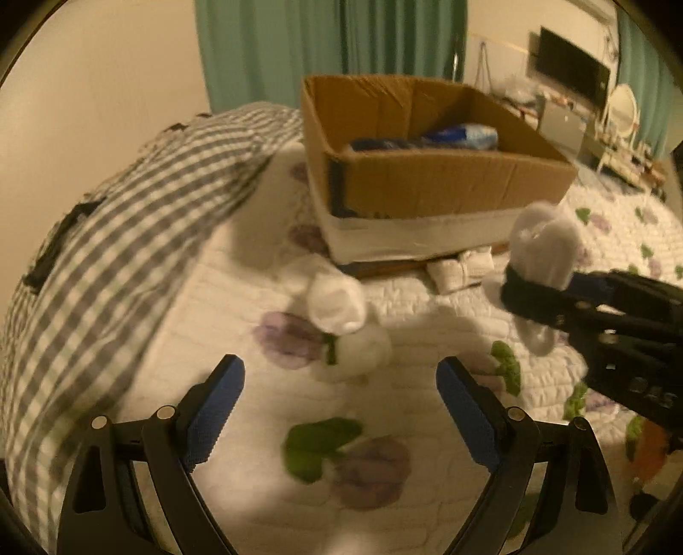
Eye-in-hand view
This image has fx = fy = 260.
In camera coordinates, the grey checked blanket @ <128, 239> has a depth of 13.8 cm.
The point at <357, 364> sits 14.1 cm from the camera.
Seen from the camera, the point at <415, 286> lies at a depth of 20.0 cm.
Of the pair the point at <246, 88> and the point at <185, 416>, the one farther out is the point at <246, 88>.
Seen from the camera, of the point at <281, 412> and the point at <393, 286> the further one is the point at <393, 286>.
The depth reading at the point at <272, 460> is 10.4 cm.
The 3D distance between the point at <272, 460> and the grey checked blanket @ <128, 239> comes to 16.6 cm.
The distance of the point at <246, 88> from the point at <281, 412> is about 107.3 cm.
